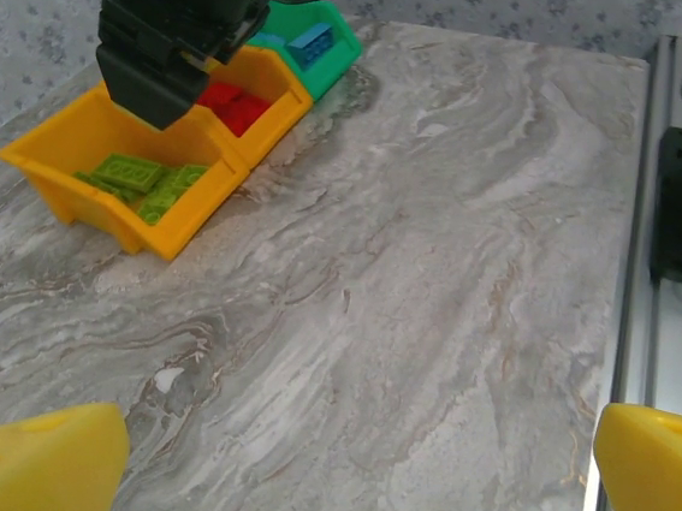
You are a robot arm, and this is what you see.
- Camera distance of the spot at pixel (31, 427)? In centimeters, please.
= 8.0
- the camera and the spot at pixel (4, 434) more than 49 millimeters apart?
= Yes.
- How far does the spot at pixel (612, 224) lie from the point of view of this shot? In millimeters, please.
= 413
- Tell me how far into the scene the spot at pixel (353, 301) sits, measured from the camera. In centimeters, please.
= 38.4
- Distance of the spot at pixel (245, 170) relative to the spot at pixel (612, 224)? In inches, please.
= 13.4
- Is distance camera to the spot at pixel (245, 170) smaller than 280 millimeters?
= No.
